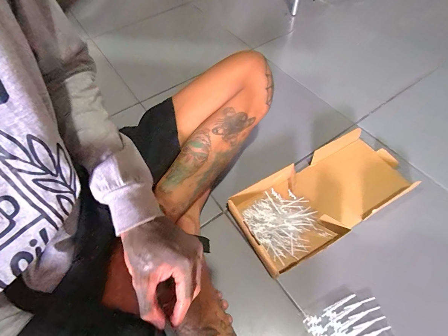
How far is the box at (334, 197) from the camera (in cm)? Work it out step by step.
Edge pixels: (248, 242), (392, 155)
Physical size ≈ 34.2 cm
Size in the image = √((392 - 248)² + (242 - 155)²) = 168 px
Focal length ≈ 250 px
Distance from the camera = focal length × physical size / size in the image = 250 × 34.2 / 168 = 50.9 cm
